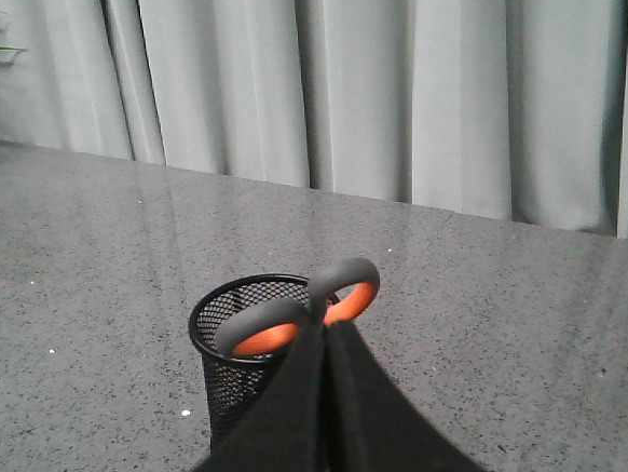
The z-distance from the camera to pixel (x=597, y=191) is 62.2 cm.
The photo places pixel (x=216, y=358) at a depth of 27.2 cm.
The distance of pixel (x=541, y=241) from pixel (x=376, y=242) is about 18.5 cm.
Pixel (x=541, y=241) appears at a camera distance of 59.3 cm.
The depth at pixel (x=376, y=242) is 60.4 cm.
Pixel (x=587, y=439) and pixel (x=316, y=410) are 33.0 cm apart.
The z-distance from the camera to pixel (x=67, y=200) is 74.9 cm.
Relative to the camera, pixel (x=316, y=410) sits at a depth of 8.0 cm.
